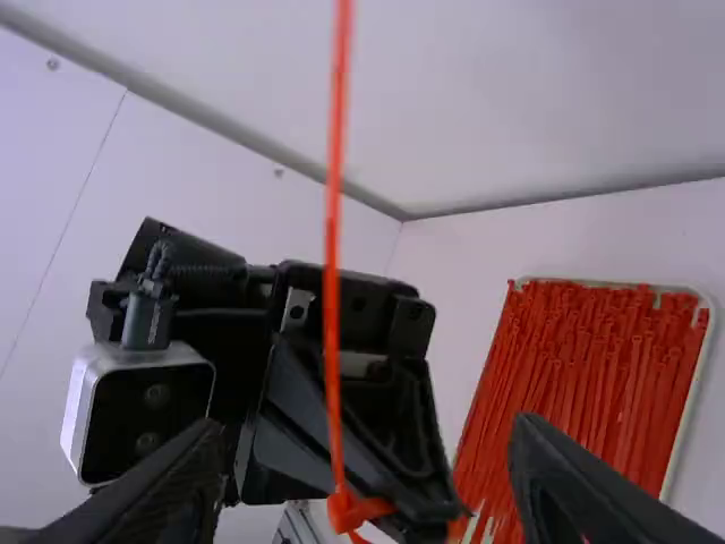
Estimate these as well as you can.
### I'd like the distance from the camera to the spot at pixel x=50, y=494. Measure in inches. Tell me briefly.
Roughly 29.9 inches from the viewpoint.

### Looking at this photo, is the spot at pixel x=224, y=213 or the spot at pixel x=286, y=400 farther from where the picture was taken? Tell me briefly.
It would be the spot at pixel x=224, y=213.

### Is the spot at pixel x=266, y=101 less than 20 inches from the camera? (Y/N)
N

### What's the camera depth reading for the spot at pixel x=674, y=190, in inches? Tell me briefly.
It's roughly 19.1 inches from the lens.

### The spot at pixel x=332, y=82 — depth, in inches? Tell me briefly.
Roughly 23.5 inches.

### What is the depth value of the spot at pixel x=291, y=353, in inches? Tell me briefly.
That's 6.4 inches.

